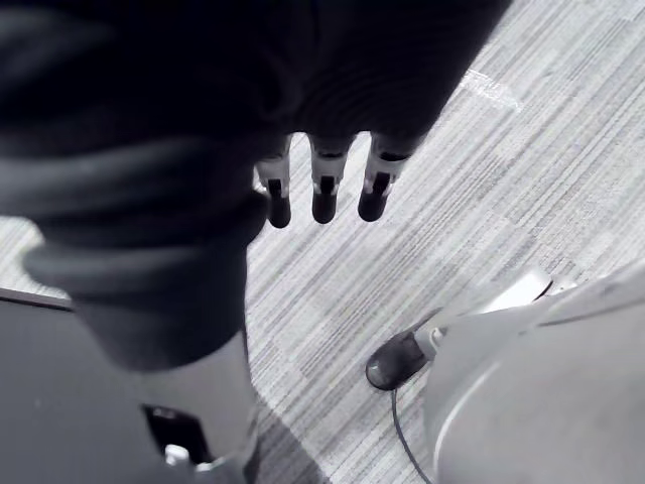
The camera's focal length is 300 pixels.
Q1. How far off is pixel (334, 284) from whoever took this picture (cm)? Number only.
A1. 57.7

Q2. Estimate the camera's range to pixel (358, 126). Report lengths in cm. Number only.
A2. 8.4

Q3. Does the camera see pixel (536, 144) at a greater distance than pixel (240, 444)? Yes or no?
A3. Yes

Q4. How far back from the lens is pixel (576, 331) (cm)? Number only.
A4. 15.9

